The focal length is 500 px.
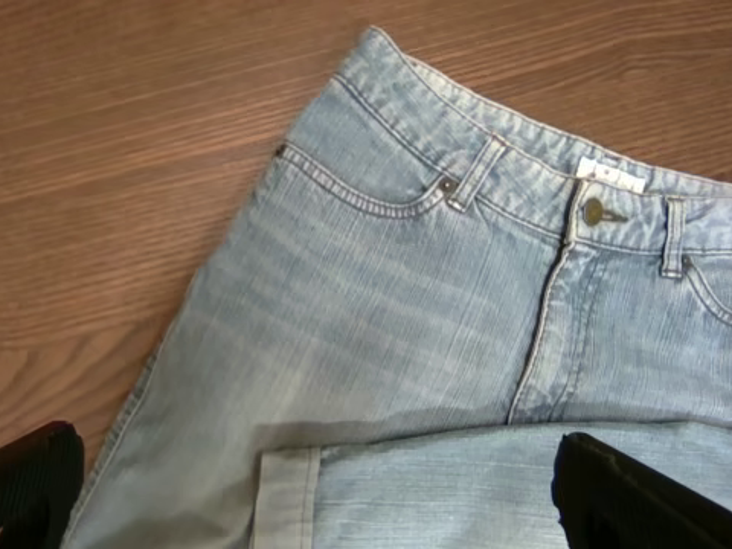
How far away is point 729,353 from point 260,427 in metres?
0.31

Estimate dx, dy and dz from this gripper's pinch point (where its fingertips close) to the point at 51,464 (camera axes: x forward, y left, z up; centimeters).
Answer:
(-1.5, 4.5, 0.1)

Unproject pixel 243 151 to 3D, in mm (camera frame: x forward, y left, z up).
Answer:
(308, 78, 77)

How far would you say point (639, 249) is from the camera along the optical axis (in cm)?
34.4

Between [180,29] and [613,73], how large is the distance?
0.948 ft

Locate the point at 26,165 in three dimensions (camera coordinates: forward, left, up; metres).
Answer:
(0.287, 0.210, 0.067)

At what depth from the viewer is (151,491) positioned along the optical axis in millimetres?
288

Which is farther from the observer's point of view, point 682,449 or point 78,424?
point 682,449

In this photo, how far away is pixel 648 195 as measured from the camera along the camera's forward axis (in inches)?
13.66

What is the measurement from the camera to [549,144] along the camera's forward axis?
33.8 centimetres

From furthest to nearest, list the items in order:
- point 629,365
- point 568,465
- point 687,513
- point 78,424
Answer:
point 629,365, point 78,424, point 568,465, point 687,513

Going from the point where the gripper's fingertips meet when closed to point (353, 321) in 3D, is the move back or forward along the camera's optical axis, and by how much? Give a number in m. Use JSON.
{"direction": "forward", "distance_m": 0.218}

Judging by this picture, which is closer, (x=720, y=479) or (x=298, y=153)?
(x=298, y=153)

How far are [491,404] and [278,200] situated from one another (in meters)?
0.19

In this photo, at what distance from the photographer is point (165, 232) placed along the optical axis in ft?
0.98

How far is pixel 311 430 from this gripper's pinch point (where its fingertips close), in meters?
0.22

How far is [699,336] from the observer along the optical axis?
34.7 centimetres

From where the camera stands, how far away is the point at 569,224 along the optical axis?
1.106ft

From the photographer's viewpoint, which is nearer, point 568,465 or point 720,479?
point 568,465

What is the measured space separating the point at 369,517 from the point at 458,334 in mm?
127

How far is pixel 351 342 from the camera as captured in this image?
312 millimetres

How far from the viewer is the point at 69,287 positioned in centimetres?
28.7

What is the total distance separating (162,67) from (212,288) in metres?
0.14

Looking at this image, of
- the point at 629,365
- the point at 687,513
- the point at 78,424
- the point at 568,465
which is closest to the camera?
the point at 687,513

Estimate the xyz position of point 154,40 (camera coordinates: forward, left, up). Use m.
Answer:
(0.303, 0.134, 0.149)

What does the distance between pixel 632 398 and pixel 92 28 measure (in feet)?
1.38

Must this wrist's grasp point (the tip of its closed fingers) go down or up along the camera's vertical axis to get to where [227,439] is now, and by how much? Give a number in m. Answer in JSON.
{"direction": "down", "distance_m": 0.068}
